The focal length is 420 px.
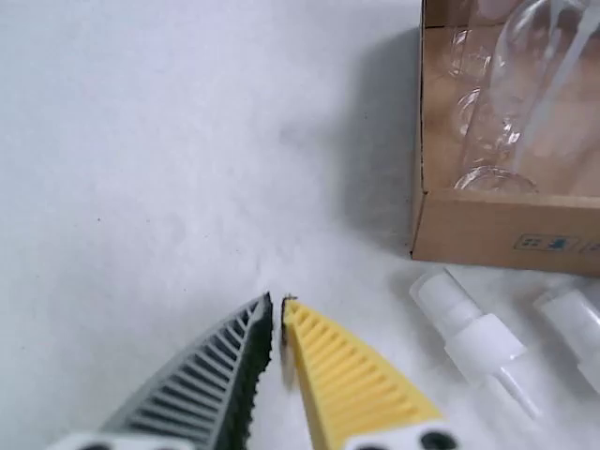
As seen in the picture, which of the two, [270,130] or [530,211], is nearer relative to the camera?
[530,211]

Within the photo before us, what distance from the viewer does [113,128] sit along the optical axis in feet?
0.76

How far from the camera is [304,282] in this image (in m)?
0.18

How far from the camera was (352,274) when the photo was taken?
0.17m

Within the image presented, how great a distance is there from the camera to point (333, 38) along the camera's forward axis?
235 millimetres

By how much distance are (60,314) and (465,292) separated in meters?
0.17

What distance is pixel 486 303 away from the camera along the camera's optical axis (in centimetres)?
16.3

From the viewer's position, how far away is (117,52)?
0.26m

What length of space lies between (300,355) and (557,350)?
102 millimetres

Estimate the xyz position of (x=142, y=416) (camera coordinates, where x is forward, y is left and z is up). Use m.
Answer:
(0.082, 0.031, -0.037)

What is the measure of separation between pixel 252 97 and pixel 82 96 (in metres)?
0.10

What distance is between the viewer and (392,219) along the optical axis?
18.3cm

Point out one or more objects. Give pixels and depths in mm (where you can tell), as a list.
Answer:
- capped bottles (525, 84)
- box (506, 230): 139 mm

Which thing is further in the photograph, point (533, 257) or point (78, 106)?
point (78, 106)

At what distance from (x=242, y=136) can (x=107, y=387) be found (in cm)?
12.9

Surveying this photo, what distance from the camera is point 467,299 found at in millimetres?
156

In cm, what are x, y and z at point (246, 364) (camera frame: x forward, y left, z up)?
(10.3, 1.3, -3.3)

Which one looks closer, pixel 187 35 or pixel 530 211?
pixel 530 211
